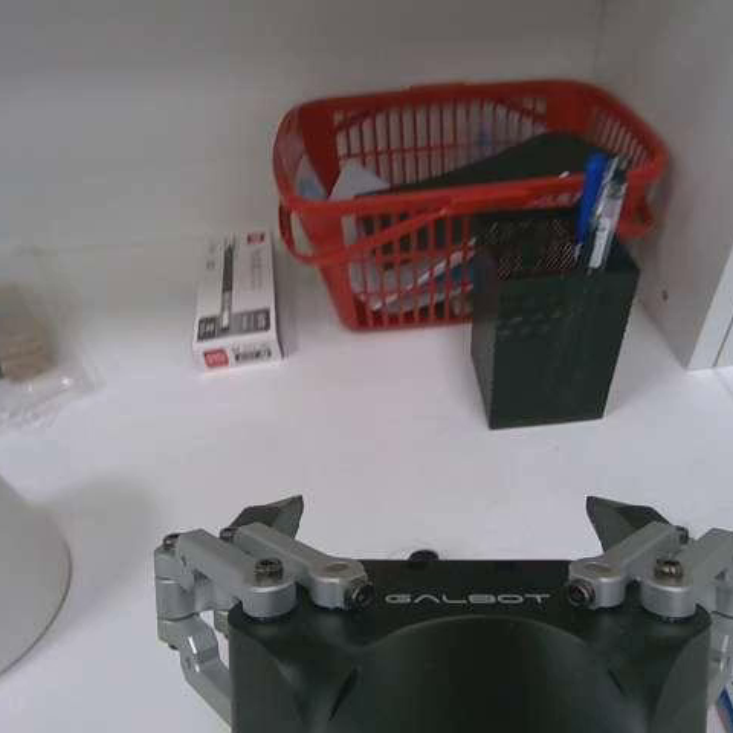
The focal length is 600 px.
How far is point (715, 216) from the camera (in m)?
0.345
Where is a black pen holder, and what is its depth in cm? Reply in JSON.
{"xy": [555, 327], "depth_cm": 31.7}
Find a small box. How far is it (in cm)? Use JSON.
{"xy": [237, 300], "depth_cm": 43.5}
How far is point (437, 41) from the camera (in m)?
0.459
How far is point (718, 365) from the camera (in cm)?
39.7
